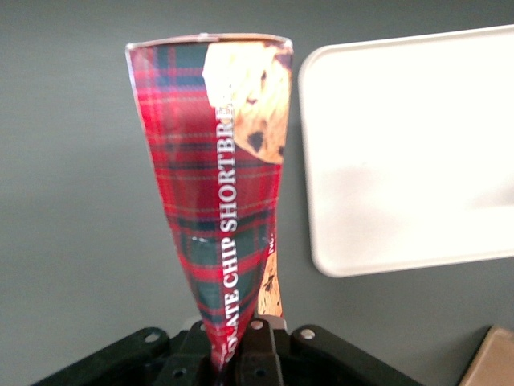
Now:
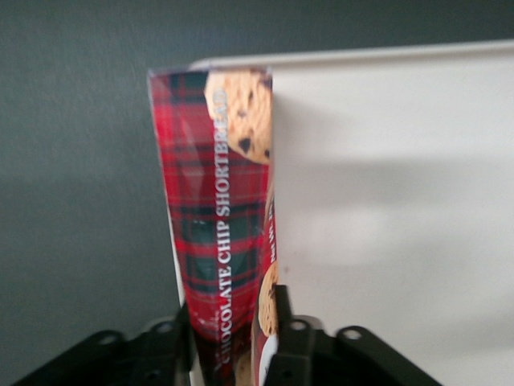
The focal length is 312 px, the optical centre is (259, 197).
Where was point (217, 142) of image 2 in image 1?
moved
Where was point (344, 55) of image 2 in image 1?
[398, 37]
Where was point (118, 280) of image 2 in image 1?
hidden
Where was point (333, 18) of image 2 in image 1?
[393, 17]
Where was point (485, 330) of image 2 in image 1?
[478, 196]
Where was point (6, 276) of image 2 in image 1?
hidden
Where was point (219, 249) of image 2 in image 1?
moved
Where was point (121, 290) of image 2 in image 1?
hidden
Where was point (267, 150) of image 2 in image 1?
moved
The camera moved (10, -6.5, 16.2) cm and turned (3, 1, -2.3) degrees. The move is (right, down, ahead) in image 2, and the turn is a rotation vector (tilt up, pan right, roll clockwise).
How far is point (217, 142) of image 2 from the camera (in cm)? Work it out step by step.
Same point in image 1: it moved, so can't triangulate
Depth ≈ 9.5 cm
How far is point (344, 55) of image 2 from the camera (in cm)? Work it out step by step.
Same point in image 1: (398, 37)
Lens distortion: small
With the camera's turn undone = (398, 37) rotated by (-3, -1, 2.3) degrees = (394, 64)
Disparity in x = 394 − 344 = 50 px
Pixels from centre = 394 − 259 = 135 px
Depth = (focal length × move right − pixels from centre × move ahead) ÷ disparity = (312 × 10 − 135 × 16.2) ÷ 50 = (3120 − 2187) ÷ 50 = 933 ÷ 50 = 18.7 cm
